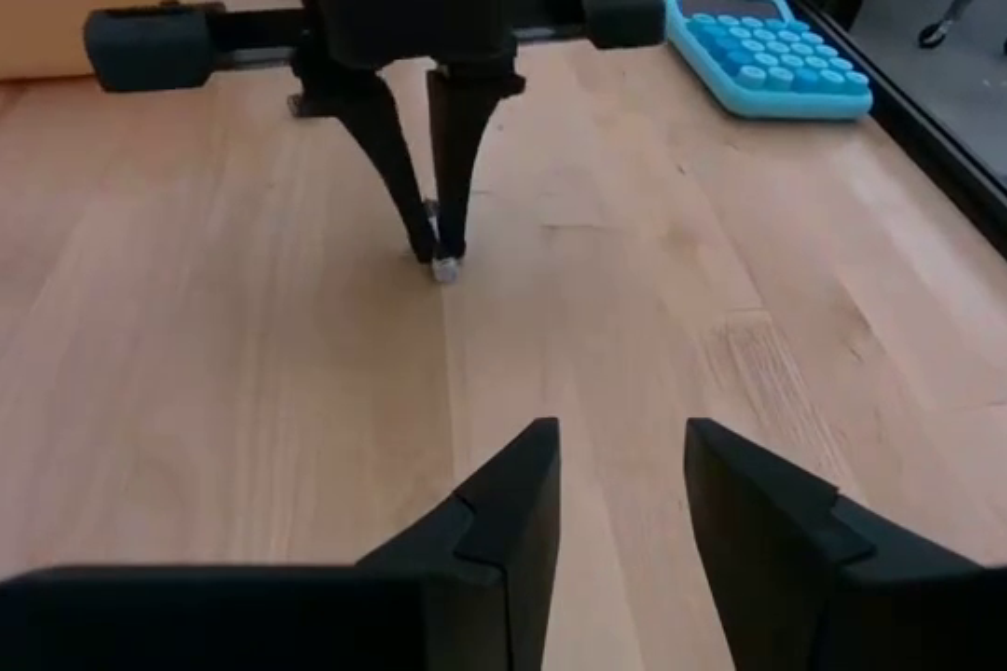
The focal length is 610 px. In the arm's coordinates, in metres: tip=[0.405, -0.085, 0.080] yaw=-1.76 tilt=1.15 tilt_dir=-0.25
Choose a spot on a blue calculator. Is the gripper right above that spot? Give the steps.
Blue calculator: pixel (776, 75)
Spot straight below the gripper: (561, 613)
Gap right in the image ≈ 0.123 m
Gap up in the image ≈ 0.310 m
Image right, in the arm's axes = (cos(yaw), sin(yaw)) = (cos(-1.76), sin(-1.76)) = (-0.188, -0.982)
Image up, in the arm's axes = (-sin(yaw), cos(yaw)) = (0.982, -0.188)
Move = gap right × image right + gap up × image up = 0.123 × (-0.188, -0.982) + 0.310 × (0.982, -0.188) = (0.281, -0.179) m
Goal = tip + move = (0.405, -0.085) + (0.281, -0.179) = (0.686, -0.264) m
Distance to move = √(0.281² + (-0.179)²) = 0.333 m
Lined up (within 0.02 m)? 0.333 ≥ 0.02, so no
